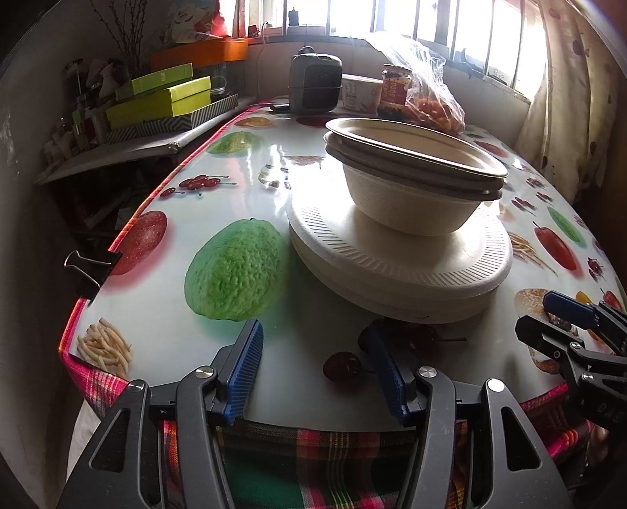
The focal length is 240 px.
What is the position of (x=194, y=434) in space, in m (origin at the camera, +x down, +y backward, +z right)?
(0.048, -0.046, -0.032)

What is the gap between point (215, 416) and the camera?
6.0 cm

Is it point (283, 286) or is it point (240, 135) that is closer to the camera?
point (283, 286)

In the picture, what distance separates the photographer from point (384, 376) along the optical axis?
86 millimetres

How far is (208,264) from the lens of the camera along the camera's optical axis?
15.9 cm

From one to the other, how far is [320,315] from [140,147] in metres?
0.49

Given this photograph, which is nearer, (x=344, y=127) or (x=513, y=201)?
(x=344, y=127)

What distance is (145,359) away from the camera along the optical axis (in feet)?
0.35

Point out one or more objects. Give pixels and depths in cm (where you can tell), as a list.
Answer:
- binder clip (91, 270)
- jar (396, 90): 42.5 cm
- small dark heater (315, 82): 38.9 cm
- white cup (361, 92): 47.0 cm

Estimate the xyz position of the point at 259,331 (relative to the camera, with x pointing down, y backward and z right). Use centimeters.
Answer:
(3.8, -11.5, -2.7)

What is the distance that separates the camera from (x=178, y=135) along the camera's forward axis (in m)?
0.38

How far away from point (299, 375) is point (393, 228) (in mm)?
104

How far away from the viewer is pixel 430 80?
0.45 meters

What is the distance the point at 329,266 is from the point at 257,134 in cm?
30.7

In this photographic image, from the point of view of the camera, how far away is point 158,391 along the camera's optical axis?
0.213 feet

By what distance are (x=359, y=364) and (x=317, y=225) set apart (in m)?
0.08

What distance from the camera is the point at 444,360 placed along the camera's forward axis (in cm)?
11.4

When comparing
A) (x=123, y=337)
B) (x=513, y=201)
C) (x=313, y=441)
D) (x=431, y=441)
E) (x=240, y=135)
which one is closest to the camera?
(x=431, y=441)
